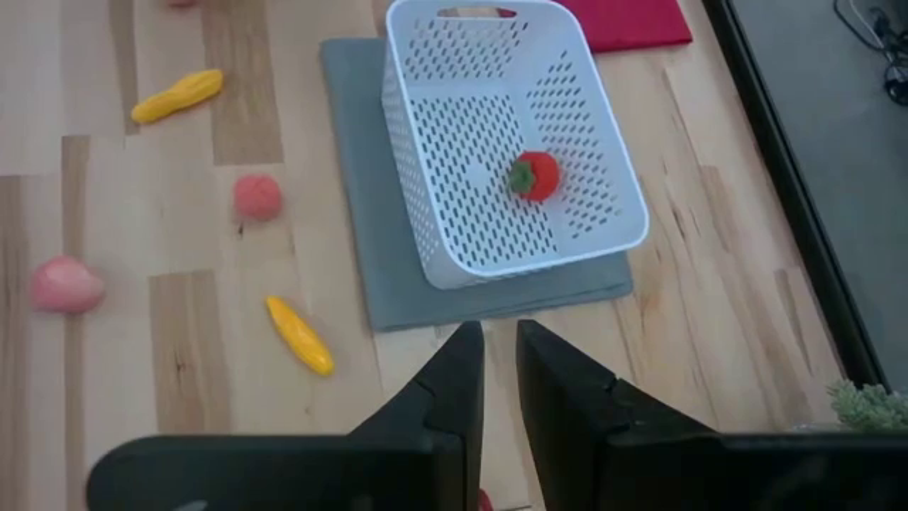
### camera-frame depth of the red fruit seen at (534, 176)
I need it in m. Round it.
~0.35 m

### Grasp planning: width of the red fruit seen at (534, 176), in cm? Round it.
~4 cm

